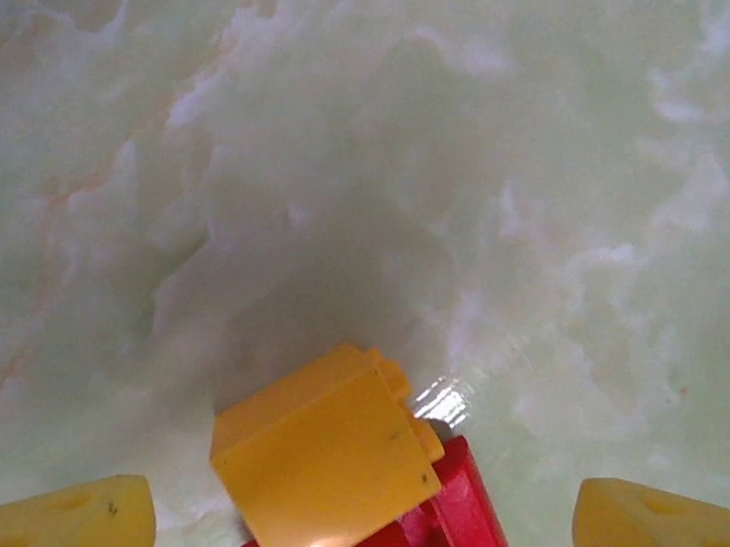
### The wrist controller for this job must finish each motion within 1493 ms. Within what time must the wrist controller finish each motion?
It must finish each motion within 1493 ms.

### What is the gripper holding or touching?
Nothing that can be seen.

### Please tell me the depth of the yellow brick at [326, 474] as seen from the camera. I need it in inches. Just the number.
4.3

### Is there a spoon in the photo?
No, there isn't.

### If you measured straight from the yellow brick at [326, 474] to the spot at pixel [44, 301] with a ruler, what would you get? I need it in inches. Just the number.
3.0

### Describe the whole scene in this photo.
A yellow-orange toy brick lies on its side against a glossy red plastic piece near the bottom of the view. They are on a pale green and white surface with a marble-like pattern. Two yellow gripper fingers show at the lower left and right edges.

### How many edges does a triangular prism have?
A triangular prism has nine edges.

